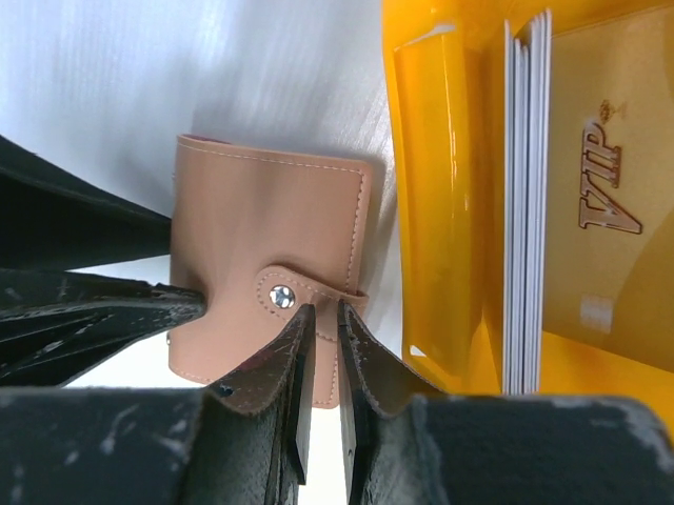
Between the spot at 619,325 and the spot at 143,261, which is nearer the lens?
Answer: The spot at 619,325, I think.
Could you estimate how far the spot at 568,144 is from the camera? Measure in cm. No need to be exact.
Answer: 11 centimeters or so.
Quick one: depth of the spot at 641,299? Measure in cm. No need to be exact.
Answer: Roughly 11 centimeters from the viewpoint.
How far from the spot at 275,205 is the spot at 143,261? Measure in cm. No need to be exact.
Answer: Somewhere around 9 centimeters.
